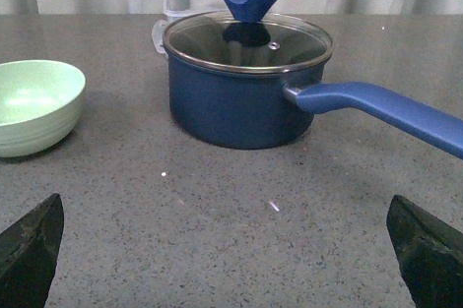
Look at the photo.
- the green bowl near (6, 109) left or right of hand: left
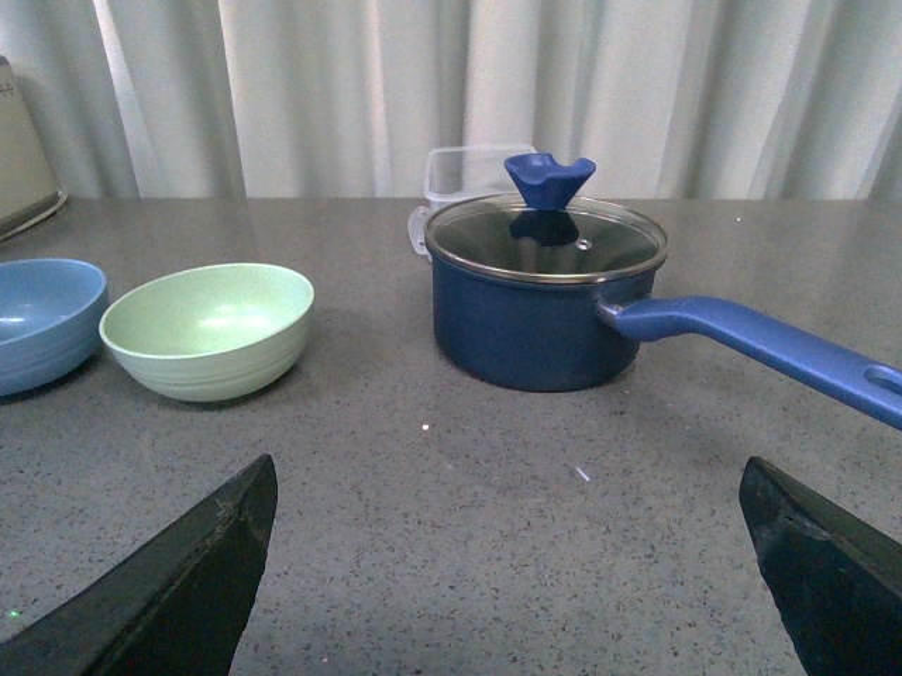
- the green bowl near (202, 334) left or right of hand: left
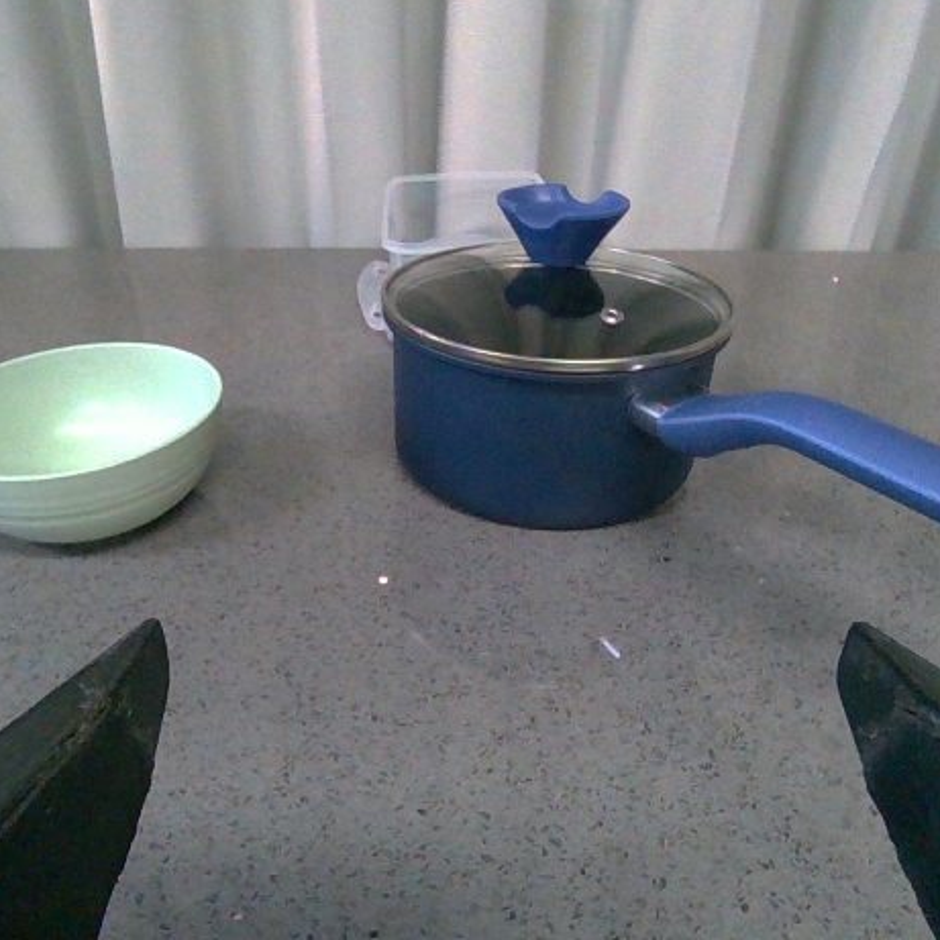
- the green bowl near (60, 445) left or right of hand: left
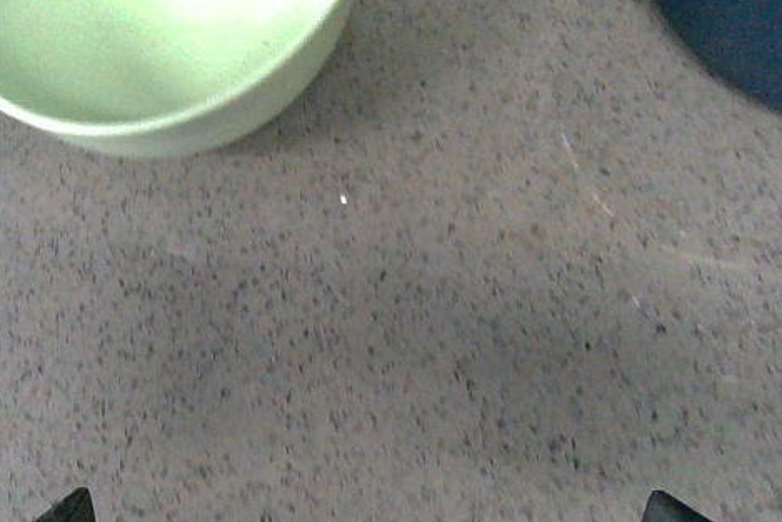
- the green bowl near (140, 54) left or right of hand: left
